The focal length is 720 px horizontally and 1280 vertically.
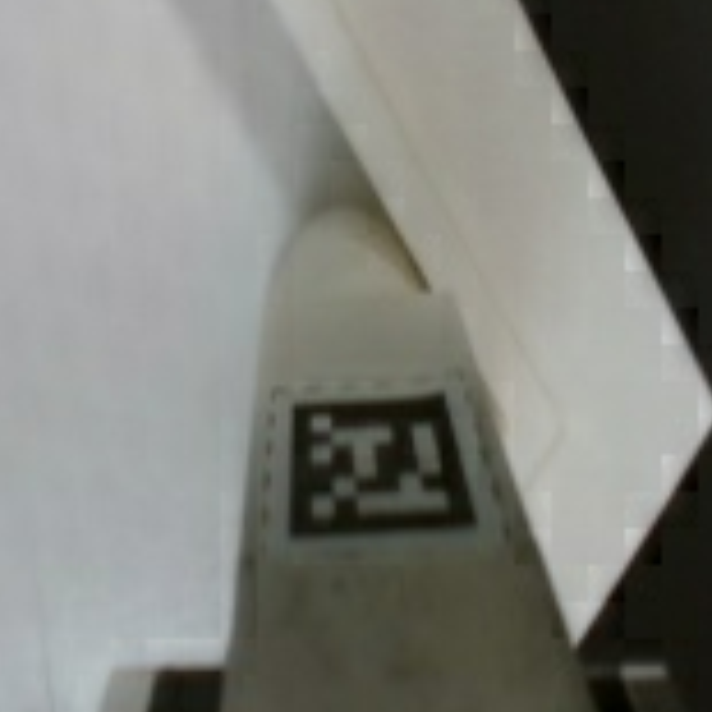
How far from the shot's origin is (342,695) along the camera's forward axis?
6.0 cm

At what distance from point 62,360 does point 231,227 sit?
3.7 cm

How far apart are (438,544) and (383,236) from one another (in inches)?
2.49

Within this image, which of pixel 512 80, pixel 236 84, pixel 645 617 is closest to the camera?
pixel 512 80

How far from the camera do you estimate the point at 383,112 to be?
0.372 feet

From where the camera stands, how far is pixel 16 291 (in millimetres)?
139

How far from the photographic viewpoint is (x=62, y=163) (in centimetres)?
13.5

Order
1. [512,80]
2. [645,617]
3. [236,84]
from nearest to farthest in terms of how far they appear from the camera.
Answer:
[512,80] < [236,84] < [645,617]

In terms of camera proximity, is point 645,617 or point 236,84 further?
point 645,617

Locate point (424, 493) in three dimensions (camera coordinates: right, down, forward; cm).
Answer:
(0.7, 0.8, 7.8)

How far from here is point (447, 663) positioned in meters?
0.06

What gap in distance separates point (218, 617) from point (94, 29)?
0.07 meters

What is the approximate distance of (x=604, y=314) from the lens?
0.406 ft

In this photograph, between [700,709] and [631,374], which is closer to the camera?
[631,374]

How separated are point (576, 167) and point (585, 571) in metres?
0.04

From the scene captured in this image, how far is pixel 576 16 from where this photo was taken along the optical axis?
142 millimetres

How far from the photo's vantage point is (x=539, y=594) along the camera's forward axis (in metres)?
0.07

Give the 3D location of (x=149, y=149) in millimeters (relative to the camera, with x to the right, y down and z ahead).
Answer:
(-39, -22, 136)

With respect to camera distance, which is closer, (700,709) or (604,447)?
(604,447)

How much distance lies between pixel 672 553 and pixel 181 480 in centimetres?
11.0

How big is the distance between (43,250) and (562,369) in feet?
0.32

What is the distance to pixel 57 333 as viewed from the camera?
0.14 m

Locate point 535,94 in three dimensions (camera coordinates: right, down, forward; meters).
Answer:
(0.028, -0.023, 0.115)
